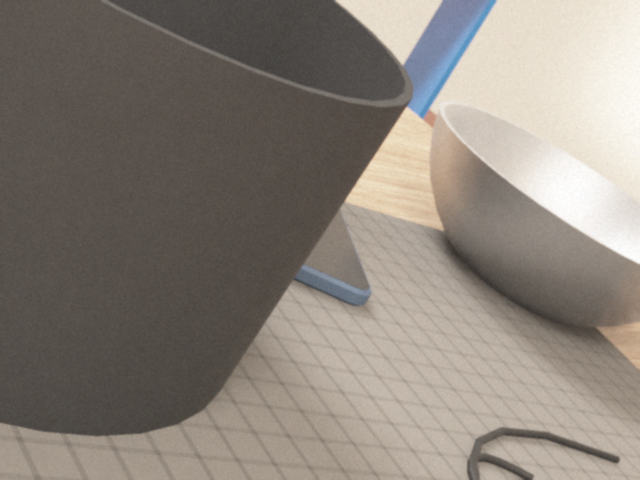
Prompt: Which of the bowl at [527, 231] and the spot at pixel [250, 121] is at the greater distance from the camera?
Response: The bowl at [527, 231]

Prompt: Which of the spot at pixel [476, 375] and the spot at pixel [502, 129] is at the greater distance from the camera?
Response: The spot at pixel [502, 129]

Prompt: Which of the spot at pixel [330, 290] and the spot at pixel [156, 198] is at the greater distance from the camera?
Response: The spot at pixel [330, 290]

